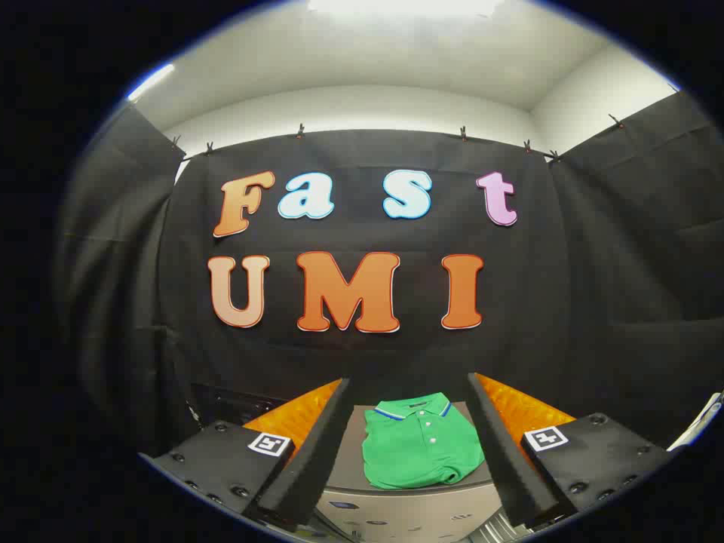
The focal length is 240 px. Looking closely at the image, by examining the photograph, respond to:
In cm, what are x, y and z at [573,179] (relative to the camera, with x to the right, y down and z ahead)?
(109.1, -59.1, 82.9)

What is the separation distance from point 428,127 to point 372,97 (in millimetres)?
529

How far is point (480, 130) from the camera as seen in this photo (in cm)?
120.5

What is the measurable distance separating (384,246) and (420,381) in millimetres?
648

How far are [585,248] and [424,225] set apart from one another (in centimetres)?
82.6

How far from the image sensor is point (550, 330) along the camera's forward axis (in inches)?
33.91

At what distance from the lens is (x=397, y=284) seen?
3.027 feet

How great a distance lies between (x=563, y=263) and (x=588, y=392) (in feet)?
2.620

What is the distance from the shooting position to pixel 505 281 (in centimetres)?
90.8

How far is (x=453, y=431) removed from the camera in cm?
42.3

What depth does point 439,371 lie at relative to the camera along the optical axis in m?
0.873

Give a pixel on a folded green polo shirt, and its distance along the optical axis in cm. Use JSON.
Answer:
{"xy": [421, 449], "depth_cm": 38.0}

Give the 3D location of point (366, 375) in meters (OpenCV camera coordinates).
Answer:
(0.003, 0.473, 0.884)

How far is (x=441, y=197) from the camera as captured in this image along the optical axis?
96.7 centimetres

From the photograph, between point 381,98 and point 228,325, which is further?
point 381,98

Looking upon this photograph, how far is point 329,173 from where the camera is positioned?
1.008 m

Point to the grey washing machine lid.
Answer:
(349,460)

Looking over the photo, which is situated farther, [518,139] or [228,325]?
[518,139]
